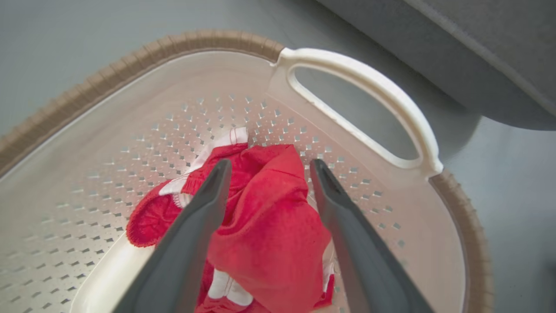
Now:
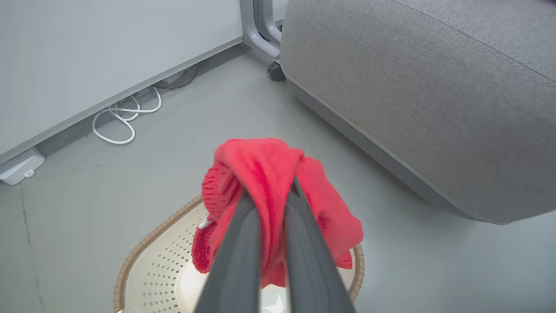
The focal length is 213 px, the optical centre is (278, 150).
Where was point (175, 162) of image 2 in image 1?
[46, 99]
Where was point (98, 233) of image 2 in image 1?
out of view
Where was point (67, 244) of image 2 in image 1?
out of view
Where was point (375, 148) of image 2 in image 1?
[403, 24]
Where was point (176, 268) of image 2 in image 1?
[68, 296]
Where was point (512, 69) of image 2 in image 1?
out of view
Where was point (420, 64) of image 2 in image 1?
out of view
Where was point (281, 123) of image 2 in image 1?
[230, 13]
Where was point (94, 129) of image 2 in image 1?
out of view
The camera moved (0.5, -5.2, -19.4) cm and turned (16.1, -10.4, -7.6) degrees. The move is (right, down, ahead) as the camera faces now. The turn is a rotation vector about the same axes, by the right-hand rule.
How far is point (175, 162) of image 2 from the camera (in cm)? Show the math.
Same point in image 1: (46, 99)
Lens distortion: too large to triangulate
Estimated depth ≈ 52.5 cm
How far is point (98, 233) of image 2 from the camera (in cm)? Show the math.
Same point in image 1: out of view, so can't triangulate
Estimated depth ≈ 42.7 cm
